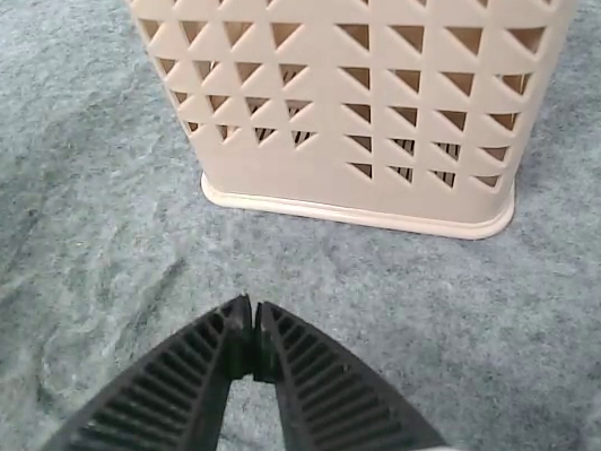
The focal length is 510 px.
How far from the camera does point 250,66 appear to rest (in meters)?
0.167

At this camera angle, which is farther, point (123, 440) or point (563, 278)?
point (563, 278)

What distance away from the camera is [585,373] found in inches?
6.96

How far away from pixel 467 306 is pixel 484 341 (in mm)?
14

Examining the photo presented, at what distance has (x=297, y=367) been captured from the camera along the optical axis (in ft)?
0.333

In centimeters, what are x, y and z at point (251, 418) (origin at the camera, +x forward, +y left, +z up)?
(18.0, 1.7, -6.8)

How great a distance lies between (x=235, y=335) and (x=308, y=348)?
0.057ft

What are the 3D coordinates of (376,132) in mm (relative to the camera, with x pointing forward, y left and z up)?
(179, -27, 33)

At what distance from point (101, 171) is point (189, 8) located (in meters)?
0.127

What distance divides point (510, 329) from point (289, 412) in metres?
0.126

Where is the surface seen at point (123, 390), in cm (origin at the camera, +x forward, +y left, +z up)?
(9.0, 3.1, -2.9)

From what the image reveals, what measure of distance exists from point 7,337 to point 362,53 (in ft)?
0.584

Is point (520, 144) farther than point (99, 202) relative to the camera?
No

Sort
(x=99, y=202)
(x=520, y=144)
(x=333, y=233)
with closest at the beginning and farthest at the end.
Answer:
(x=520, y=144)
(x=333, y=233)
(x=99, y=202)

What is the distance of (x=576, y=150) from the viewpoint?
0.230 metres

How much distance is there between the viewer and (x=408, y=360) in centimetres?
18.6

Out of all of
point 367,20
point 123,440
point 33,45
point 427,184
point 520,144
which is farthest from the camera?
point 33,45

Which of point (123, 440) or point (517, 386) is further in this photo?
point (517, 386)

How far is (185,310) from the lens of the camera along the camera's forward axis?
0.679 ft

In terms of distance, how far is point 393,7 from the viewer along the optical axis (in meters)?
0.139

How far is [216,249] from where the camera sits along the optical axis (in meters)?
0.222

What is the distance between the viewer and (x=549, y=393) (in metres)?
0.174

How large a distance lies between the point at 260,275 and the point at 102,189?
0.096 metres
